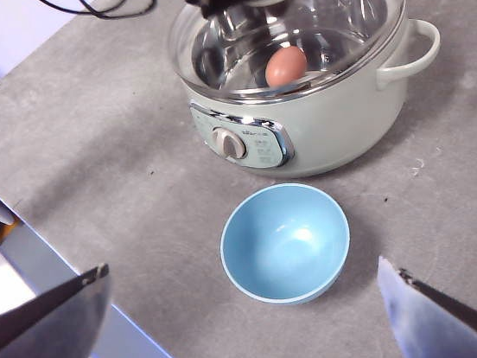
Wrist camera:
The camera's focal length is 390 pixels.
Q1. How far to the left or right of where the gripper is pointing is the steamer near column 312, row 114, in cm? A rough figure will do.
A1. 6 cm right

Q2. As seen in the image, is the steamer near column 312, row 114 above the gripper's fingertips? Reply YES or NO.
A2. YES

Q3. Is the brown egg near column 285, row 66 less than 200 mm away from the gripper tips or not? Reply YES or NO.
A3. NO

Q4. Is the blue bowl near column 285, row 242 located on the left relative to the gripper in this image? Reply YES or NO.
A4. NO

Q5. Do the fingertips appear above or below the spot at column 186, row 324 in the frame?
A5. above

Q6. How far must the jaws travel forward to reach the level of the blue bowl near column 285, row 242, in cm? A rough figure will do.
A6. 24 cm

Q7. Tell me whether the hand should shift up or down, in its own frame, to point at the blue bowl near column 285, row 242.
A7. down

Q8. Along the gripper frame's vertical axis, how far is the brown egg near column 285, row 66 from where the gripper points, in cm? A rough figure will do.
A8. 5 cm up

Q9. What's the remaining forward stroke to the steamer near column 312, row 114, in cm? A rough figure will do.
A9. 24 cm

